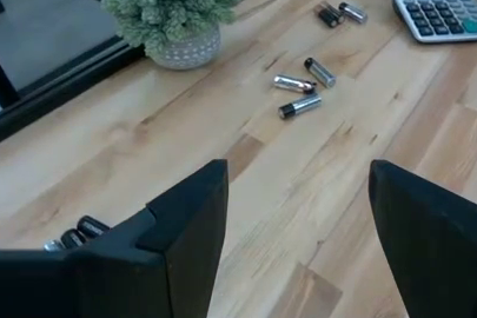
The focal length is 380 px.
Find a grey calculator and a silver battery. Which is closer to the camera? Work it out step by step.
Grey calculator: pixel (437, 6), depth ≈ 55.8 cm
Silver battery: pixel (319, 71), depth ≈ 46.5 cm
Comparison: 46.5 < 55.8
Answer: silver battery
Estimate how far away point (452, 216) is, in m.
0.07
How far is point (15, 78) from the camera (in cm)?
200.5
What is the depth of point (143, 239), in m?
0.06
